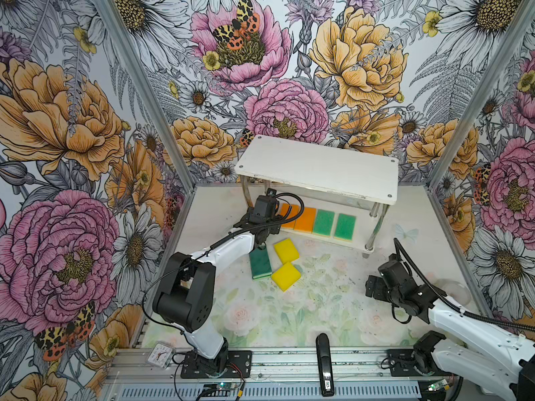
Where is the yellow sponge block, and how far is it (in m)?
(287, 252), 0.992 m
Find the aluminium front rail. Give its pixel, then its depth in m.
(360, 374), 0.738 m
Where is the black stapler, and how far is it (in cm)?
(323, 347), 74.9 cm
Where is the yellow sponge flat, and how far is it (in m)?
(287, 274), 0.934 m
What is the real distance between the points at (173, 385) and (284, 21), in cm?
110.8
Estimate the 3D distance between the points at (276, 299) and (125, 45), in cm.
95.2
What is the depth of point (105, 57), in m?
0.749
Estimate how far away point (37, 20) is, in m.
0.551
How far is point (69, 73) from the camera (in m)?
0.624
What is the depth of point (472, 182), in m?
1.004
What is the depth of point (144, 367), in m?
0.759
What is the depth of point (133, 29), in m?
0.791
